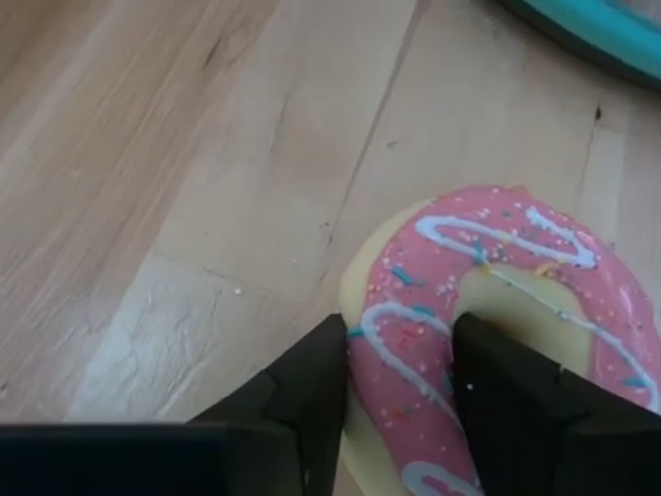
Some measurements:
pink-iced doughnut position in the image: column 526, row 287
pixel column 138, row 324 z-depth: 11.3cm.
